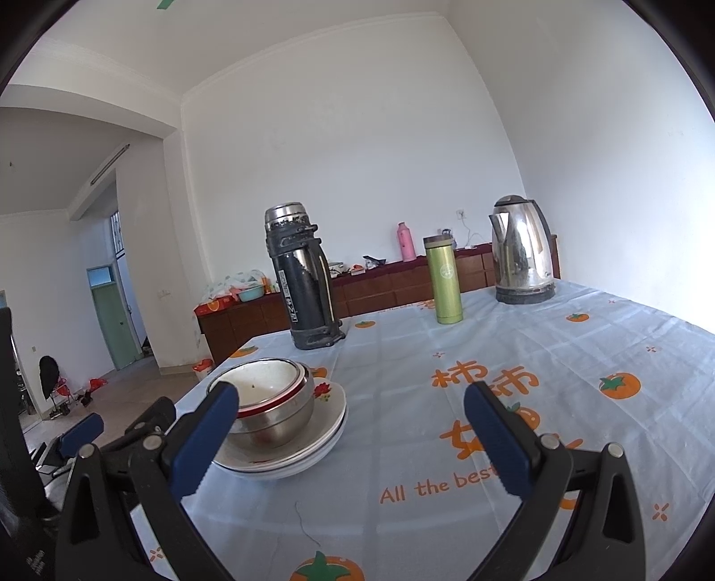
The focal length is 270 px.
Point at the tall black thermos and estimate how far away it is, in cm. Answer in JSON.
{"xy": [304, 282], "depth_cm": 59.0}
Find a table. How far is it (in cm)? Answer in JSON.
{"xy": [559, 358], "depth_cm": 29.0}
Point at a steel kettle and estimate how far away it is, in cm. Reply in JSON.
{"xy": [523, 250], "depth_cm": 52.4}
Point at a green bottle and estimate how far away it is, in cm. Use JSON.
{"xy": [443, 279], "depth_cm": 53.9}
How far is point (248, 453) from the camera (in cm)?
23.5
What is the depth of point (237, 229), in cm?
275.8
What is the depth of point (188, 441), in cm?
6.4
